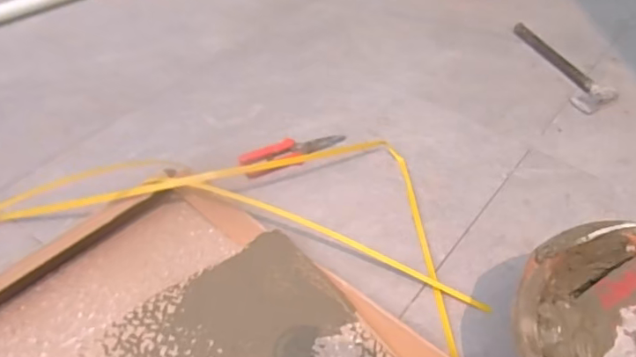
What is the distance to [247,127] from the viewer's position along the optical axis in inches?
35.29

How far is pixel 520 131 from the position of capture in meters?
0.863

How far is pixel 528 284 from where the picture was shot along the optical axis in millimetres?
486

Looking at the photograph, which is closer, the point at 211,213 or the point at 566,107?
the point at 211,213

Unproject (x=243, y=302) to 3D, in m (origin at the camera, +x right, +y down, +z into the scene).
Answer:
(-0.089, 0.151, 0.638)

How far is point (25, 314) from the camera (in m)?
0.639

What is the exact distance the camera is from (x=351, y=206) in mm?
763

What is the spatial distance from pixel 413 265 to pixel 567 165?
0.319 meters

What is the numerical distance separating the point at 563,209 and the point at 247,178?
0.468m

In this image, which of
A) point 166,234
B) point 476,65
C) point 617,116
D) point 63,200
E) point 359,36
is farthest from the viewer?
point 359,36

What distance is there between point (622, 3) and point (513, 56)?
1.147 ft

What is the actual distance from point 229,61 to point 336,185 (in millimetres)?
384

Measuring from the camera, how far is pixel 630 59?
1.005 metres

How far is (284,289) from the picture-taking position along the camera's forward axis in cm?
65.1

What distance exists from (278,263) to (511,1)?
853mm

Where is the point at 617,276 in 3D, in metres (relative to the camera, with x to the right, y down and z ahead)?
(0.306, 0.100, 0.507)

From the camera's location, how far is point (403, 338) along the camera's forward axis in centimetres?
59.1

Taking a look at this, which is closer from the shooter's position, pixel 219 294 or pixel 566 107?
pixel 219 294

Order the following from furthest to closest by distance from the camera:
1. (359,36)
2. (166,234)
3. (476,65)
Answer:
(359,36), (476,65), (166,234)

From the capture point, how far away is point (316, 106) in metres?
0.933

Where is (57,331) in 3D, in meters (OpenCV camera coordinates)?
(-0.295, 0.176, 0.619)

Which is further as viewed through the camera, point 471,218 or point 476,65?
point 476,65

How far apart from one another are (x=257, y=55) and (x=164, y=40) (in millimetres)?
182
